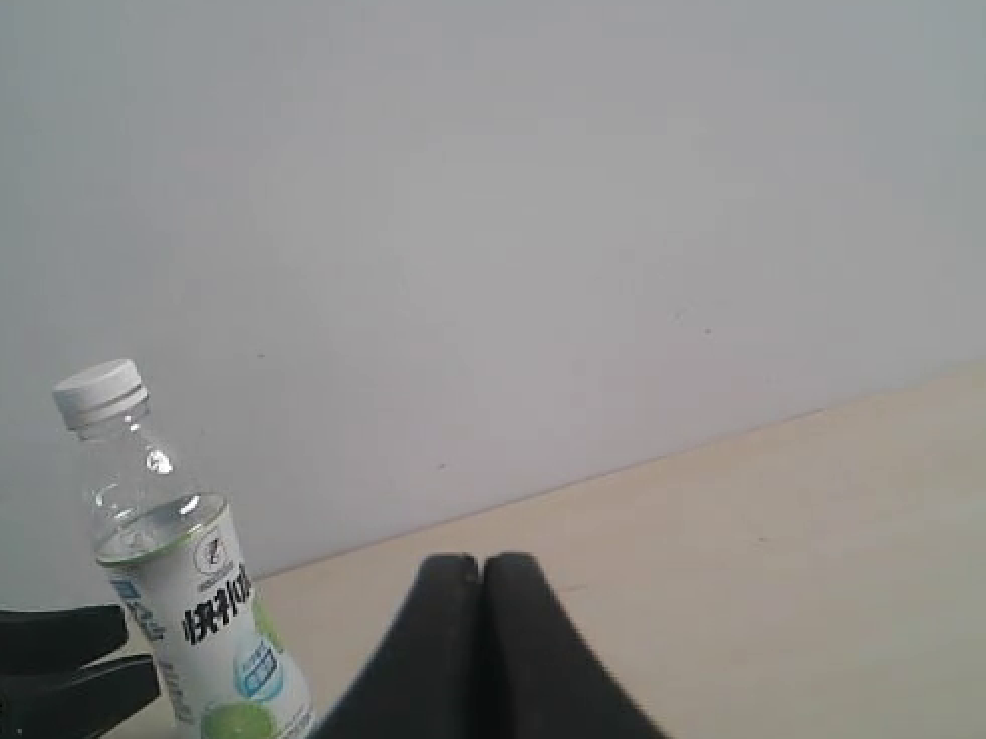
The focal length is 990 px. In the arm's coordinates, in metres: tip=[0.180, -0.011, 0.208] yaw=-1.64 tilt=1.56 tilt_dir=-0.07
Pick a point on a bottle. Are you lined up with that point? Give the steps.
Bottle: at (193, 613)
Spot straight below the gripper: below the picture
Gap right in the picture ≈ -0.190 m
Gap up in the picture ≈ 0.297 m
Picture right, in the arm's axes = (cos(yaw), sin(yaw)) = (cos(-1.64), sin(-1.64)) = (-0.069, -0.998)
Picture up, in the arm's axes = (-sin(yaw), cos(yaw)) = (0.998, -0.069)
Move = gap right · picture right + gap up · picture up = -0.190 · (-0.069, -0.998) + 0.297 · (0.998, -0.069) = (0.310, 0.169) m
New position = tip + move = (0.180, -0.011) + (0.310, 0.169) = (0.490, 0.158) m
Length of the move = √(0.310² + 0.169²) = 0.353 m
Lined up (within 0.02 m)? 0.353 ≥ 0.02, so no
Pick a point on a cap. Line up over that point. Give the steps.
Cap: at (99, 394)
Spot straight below the gripper: below the picture
Gap right in the picture ≈ -0.188 m
Gap up in the picture ≈ 0.311 m
Picture right, in the arm's axes = (cos(yaw), sin(yaw)) = (cos(-1.64), sin(-1.64)) = (-0.069, -0.998)
Picture up, in the arm's axes = (-sin(yaw), cos(yaw)) = (0.998, -0.069)
Move = gap right · picture right + gap up · picture up = -0.188 · (-0.069, -0.998) + 0.311 · (0.998, -0.069) = (0.323, 0.166) m
New position = tip + move = (0.180, -0.011) + (0.323, 0.166) = (0.503, 0.155) m
Length of the move = √(0.323² + 0.166²) = 0.363 m
Lined up before moving (within 0.02 m)? 0.363 ≥ 0.02, so no
